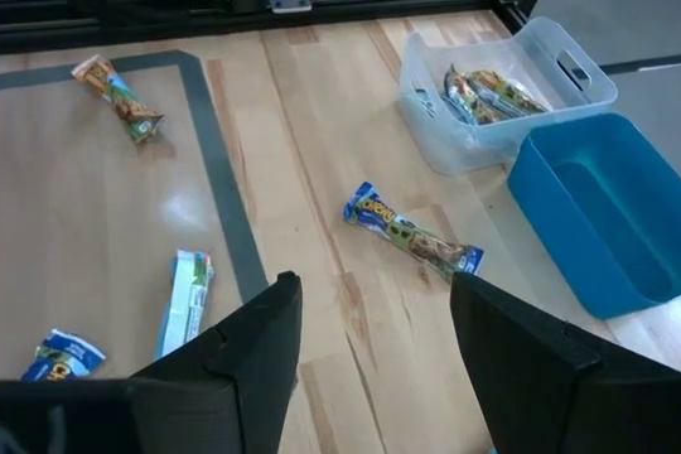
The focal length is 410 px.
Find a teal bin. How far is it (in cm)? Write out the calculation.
Pixel: (640, 244)
Edge pixels: (564, 123), (677, 297)
Apparent span = √((677 - 564)² + (297 - 123)²) = 207 px
True span ≈ 19.8 cm
Depth = focal length × true span / apparent span = 410 × 19.8 / 207 = 39.2 cm
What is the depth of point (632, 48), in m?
2.129
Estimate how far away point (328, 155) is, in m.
0.430
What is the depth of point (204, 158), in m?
0.410
